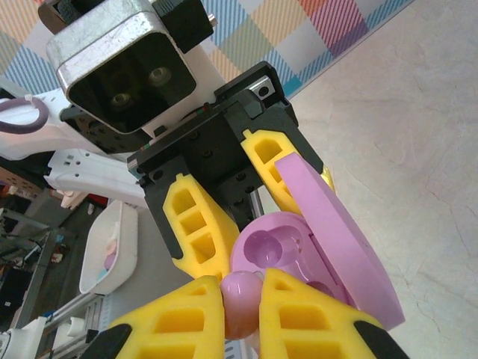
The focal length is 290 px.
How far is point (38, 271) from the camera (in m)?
2.82
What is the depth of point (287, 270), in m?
0.11
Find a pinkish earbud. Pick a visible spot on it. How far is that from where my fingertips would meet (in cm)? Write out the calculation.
Where the fingertips would meet: at (240, 291), depth ≈ 9.3 cm
Pinkish earbud: at (240, 301), depth ≈ 8.1 cm
Forward = object depth - fingertip depth = 8.1 - 9.3 = -1.2 cm
Right of the fingertips ≈ 0.0 cm
Down from the fingertips ≈ -0.2 cm
Total distance = sqrt(forward^2 + right^2 + down^2) = sqrt((-1.2)^2 + 0.0^2 + (-0.2)^2) = 1.2 cm
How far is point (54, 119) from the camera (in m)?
0.29
